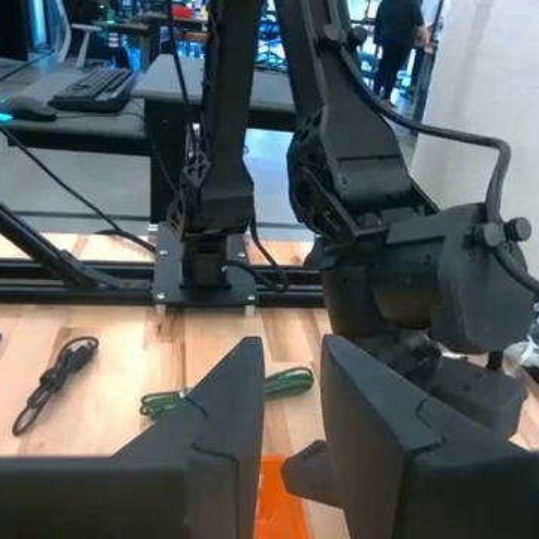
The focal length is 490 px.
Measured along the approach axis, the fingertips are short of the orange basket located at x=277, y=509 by 16.2 cm.
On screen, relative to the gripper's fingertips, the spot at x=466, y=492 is lower.
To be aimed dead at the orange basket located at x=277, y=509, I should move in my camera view down.
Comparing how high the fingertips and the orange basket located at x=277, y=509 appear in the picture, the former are higher.
